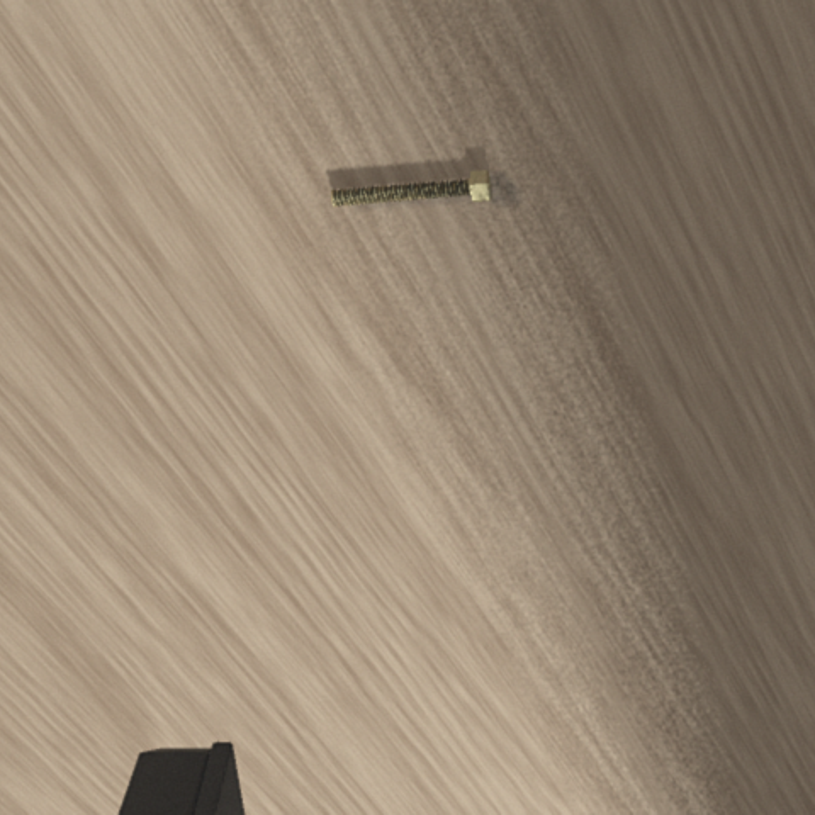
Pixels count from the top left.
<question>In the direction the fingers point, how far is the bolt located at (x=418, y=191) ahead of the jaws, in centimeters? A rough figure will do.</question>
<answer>Approximately 11 cm.</answer>
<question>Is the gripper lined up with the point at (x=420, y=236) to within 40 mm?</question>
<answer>yep</answer>
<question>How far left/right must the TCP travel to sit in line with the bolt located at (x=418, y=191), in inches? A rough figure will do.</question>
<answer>From here, 1 in to the left.</answer>
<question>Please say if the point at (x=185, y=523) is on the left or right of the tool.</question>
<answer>left</answer>
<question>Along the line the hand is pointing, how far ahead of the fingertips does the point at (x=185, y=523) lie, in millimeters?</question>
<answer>Close to 111 mm.</answer>
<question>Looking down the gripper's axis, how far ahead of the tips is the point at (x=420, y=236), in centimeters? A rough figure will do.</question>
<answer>Roughly 11 cm.</answer>
